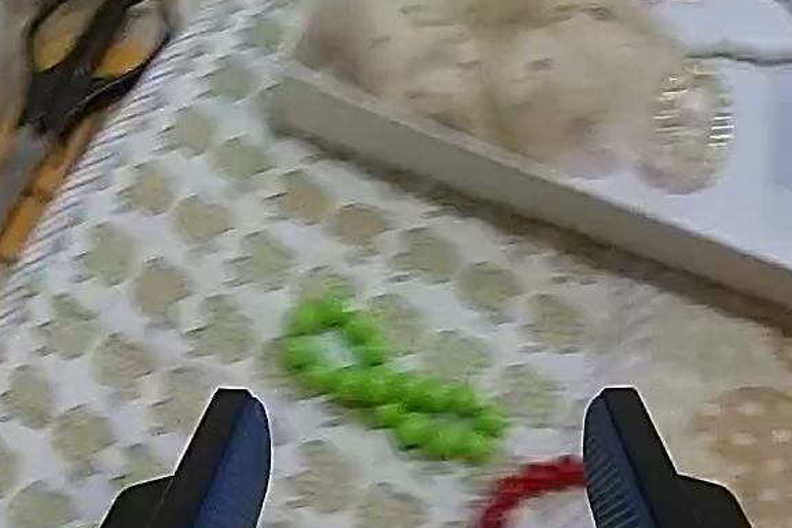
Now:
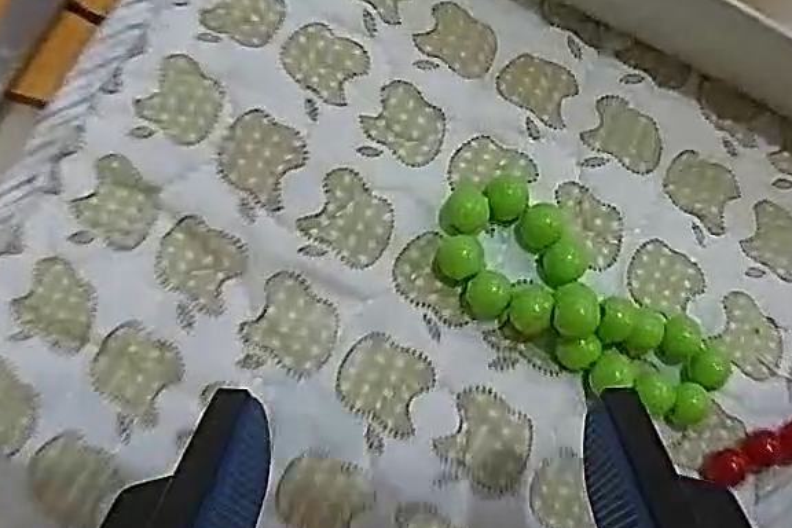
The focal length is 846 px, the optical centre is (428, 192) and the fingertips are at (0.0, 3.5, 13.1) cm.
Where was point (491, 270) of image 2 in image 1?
[323, 359]
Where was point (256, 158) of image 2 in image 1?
[158, 292]
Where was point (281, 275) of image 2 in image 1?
[177, 371]
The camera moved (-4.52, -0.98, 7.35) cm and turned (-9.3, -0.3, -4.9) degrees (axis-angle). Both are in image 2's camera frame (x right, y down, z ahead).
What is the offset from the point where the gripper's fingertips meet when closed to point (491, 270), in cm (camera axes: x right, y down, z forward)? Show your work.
Same point in image 1: (323, 359)
Lens distortion: small
Corrected for the turn = (323, 359) rotated by (9.3, 0.3, 4.9) degrees = (321, 211)
Disparity in x = 321 - 491 = -170 px
Pixels from centre = 321 - 428 = -107 px
Depth = (focal length * move right - pixels from centre * move ahead) / disparity = (846 * (-4.52) - (-107) * 7.35) / (-170) = (-3823.92 - (-786.45)) / (-170) = -3037.47 / (-170) = 17.9 cm
Right of the camera = (x - centre x) * depth / focal length = (491 - 428) * 17.9 / 846 = 1.3 cm
Down from the camera = (y - centre y) * depth / focal length = (270 - 192) * 17.9 / 846 = 1.7 cm
From the fingertips = (right, down, depth) - fingertips = (1.3, 1.7, 17.9) - (0.0, 3.5, 13.1) = (1.3, -1.8, 4.8) cm
Would the fingertips close on that exact spot? no
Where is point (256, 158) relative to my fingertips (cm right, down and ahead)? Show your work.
Same point in image 1: (158, 292)
Lens distortion: too large to triangulate
Depth: about 17.6 cm
Right of the camera = (x - centre x) * depth / focal length = (256 - 428) * 17.6 / 846 = -3.6 cm
Down from the camera = (y - centre y) * depth / focal length = (158 - 192) * 17.6 / 846 = -0.7 cm
From the fingertips = (right, down, depth) - fingertips = (-3.6, -0.7, 17.6) - (0.0, 3.5, 13.1) = (-3.6, -4.2, 4.5) cm
Would the fingertips close on that exact spot? no
